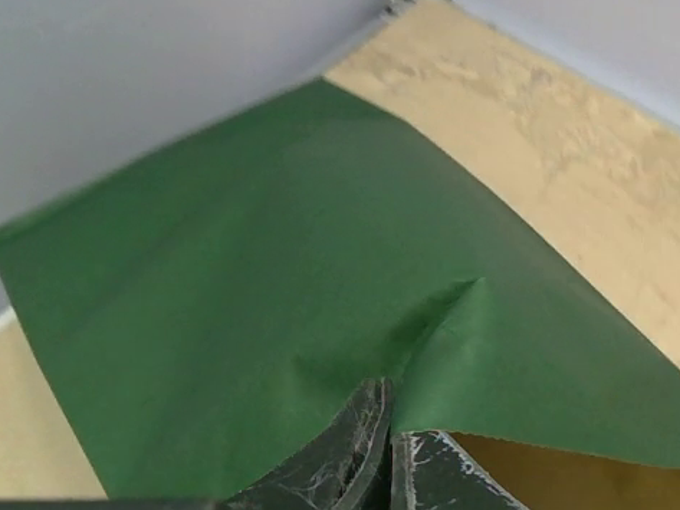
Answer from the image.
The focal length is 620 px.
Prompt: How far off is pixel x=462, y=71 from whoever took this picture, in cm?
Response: 58.2

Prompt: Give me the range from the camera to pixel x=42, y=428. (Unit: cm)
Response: 39.9

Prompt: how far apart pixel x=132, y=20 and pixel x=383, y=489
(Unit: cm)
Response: 43.1

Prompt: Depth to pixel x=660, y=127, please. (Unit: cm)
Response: 55.0

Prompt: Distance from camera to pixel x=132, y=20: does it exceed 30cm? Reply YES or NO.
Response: YES

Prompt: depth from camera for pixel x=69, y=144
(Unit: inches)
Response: 18.1

